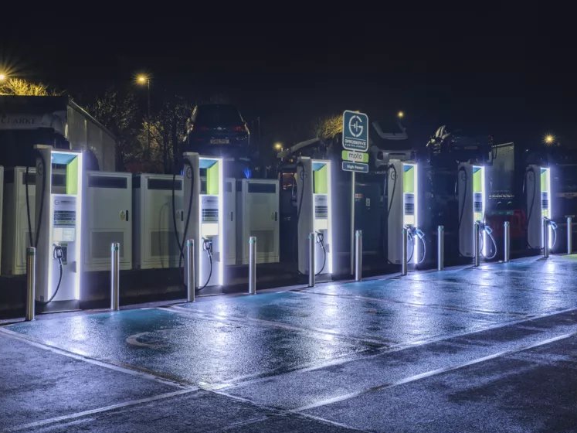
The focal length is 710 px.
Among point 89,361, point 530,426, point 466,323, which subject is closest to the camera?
point 530,426

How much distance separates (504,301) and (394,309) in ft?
6.40

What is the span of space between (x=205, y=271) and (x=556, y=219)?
2266 cm

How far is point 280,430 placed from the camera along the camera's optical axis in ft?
16.2

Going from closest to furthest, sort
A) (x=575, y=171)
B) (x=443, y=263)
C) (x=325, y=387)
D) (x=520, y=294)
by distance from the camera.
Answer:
(x=325, y=387), (x=520, y=294), (x=443, y=263), (x=575, y=171)

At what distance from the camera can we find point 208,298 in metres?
11.9

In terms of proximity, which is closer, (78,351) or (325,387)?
(325,387)

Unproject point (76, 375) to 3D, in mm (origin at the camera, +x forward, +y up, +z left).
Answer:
(6616, -1470, 1967)

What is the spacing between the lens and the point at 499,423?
503 cm

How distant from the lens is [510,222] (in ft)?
74.2

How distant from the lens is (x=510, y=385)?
6.05 m

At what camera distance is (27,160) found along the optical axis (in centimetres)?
1581

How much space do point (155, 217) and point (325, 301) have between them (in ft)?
19.0

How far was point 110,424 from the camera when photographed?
16.8 ft

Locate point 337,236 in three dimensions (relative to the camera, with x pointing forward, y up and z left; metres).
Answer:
(18.73, -0.52, -1.31)

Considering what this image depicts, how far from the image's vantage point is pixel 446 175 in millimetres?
23089

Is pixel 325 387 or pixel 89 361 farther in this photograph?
pixel 89 361

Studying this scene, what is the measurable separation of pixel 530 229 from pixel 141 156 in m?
40.6

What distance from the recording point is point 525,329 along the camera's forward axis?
869 centimetres

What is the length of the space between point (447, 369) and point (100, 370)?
3290 mm

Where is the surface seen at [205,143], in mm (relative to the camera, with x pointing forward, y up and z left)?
(19561, 2015, 2278)

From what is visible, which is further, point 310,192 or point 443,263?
point 443,263

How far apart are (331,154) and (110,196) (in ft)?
33.4
